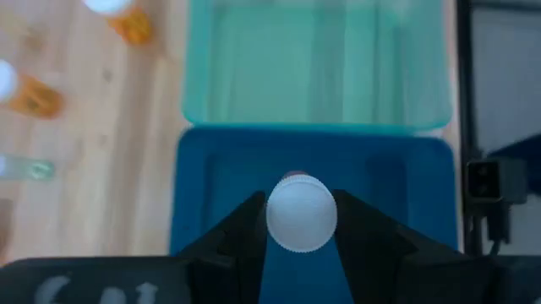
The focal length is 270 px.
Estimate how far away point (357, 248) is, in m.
0.079
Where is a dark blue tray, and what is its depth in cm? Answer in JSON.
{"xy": [393, 170], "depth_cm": 30.9}
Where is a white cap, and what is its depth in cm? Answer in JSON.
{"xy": [301, 205], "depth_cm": 9.1}
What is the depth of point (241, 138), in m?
0.273
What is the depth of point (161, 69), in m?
0.317
